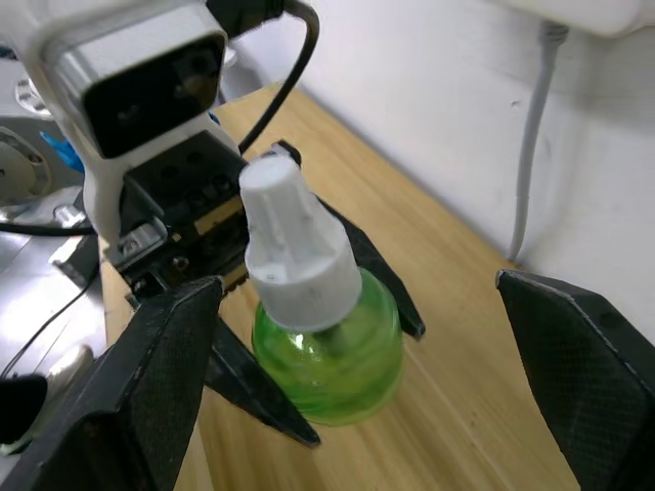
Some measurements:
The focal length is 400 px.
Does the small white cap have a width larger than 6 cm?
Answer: No.
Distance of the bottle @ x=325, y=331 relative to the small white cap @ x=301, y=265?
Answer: Close to 2.1 cm.
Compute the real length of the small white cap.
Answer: Probably 4.3 cm.
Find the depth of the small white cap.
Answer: I'd estimate 8.9 cm.
